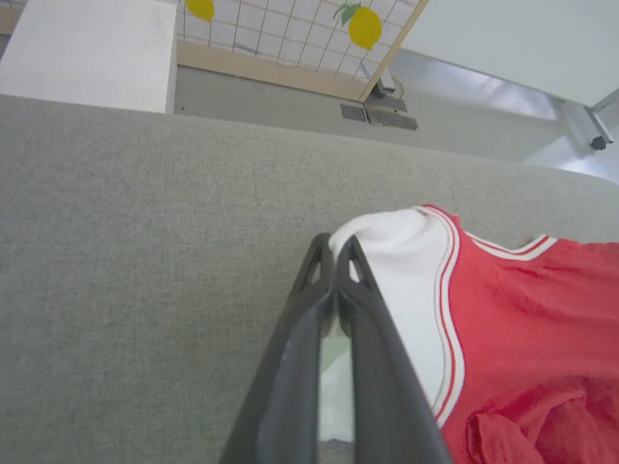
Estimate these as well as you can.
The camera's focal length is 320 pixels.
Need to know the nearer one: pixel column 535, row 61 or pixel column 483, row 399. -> The closer one is pixel column 483, row 399.
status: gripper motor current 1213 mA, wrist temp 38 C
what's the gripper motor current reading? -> The gripper motor current is 1213 mA.
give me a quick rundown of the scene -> A dark two-fingered gripper reaches over a grey surface towards a red and white piece of fabric. Behind the surface there's a pale floor, a white grid-patterned panel with yellow lemon-like shapes, and some white furniture. A caster wheel is visible off to the right.
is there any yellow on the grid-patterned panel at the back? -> Yes, there are yellow lemon-like shapes on it.
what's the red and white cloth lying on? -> It's lying on a flat grey surface.
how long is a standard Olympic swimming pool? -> A standard Olympic pool is 50 metres long.
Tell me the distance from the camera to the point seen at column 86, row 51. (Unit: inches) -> It's about 18.6 in away.
